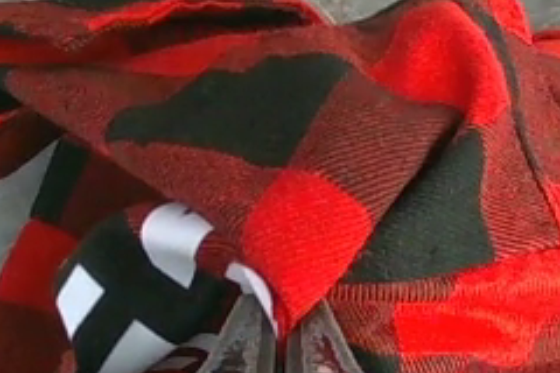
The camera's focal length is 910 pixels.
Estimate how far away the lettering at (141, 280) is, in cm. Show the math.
True span ≈ 2.6 cm
Edge pixels: (112, 218), (176, 352)
Apparent span = √((176 − 112)² + (352 − 218)²) = 148 px
Distance = focal length × true span ÷ apparent span = 910 × 2.6 ÷ 148 = 16.0 cm
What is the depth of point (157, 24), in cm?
17.8
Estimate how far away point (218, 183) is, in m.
0.14
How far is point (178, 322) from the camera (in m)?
0.15
